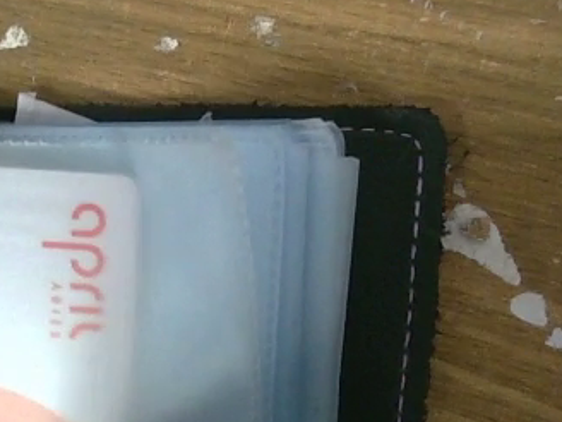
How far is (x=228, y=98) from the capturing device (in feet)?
0.336

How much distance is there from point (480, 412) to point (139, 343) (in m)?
0.048

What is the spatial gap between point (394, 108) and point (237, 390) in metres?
0.044

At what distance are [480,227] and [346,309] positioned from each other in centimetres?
2.1

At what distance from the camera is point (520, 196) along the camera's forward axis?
9.2 centimetres

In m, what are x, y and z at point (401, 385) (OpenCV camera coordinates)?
(0.017, 0.024, 0.093)

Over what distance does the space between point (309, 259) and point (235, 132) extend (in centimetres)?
1.9

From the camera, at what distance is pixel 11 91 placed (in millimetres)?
112

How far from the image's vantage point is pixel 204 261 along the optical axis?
86 mm

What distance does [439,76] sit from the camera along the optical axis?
0.095 meters

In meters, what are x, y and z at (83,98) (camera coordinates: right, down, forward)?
(-0.032, -0.018, 0.108)

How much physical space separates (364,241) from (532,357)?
1.10 inches

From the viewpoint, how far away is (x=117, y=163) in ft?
0.288

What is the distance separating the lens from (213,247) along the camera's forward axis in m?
0.085

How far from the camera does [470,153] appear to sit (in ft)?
0.308

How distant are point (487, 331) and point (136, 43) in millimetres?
68

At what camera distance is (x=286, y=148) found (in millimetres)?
84

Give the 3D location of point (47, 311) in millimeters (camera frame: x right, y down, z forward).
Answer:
(-32, 14, 90)
